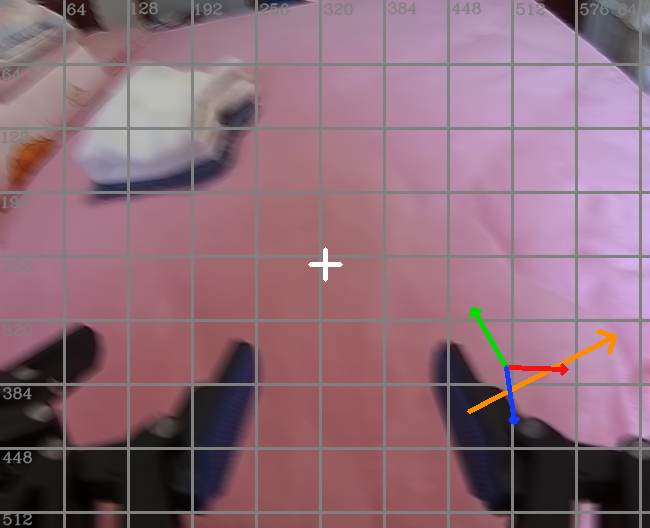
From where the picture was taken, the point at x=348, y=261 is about 44 cm away.
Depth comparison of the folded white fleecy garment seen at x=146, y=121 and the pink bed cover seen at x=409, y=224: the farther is the folded white fleecy garment.
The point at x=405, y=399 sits 32 cm from the camera.
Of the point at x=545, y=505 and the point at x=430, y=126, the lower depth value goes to the point at x=545, y=505.
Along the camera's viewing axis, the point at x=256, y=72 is 87 cm out.
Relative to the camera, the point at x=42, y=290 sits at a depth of 50 cm.
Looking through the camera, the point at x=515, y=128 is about 55 cm away.
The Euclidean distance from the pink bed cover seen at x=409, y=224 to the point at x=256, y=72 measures 65 cm.
